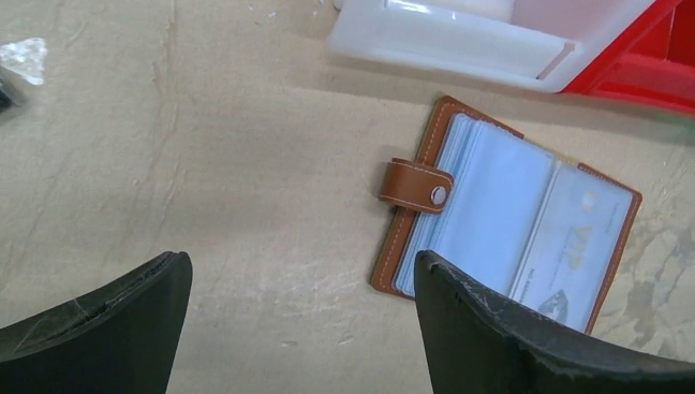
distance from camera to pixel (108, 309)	3.5 inches.
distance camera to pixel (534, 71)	8.4 inches.
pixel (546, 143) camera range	10.5 inches.
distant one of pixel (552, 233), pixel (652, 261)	Pixel (652, 261).
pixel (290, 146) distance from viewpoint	8.2 inches.
